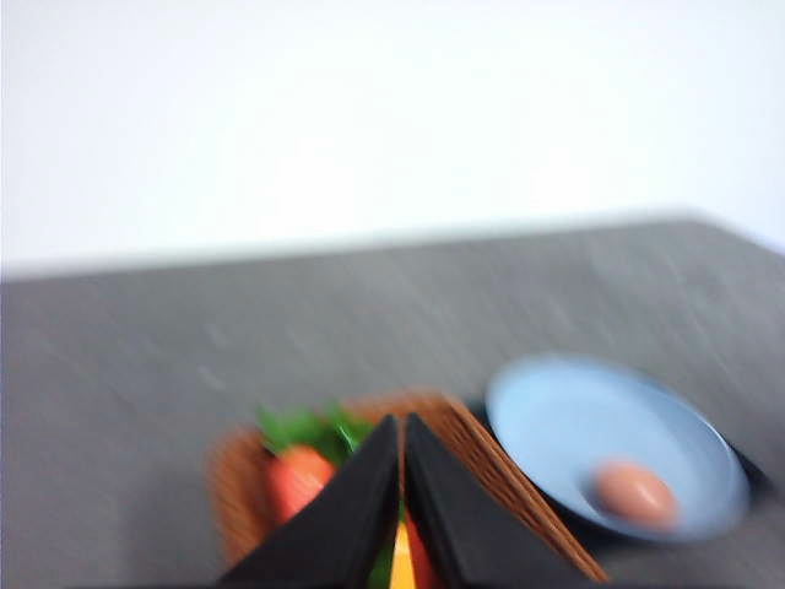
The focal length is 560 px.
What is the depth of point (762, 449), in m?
0.544
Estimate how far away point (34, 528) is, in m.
0.389
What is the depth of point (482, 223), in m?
0.944
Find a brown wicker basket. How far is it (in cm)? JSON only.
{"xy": [238, 463], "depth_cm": 37.5}
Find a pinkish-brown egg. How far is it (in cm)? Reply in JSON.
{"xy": [631, 491], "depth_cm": 43.0}
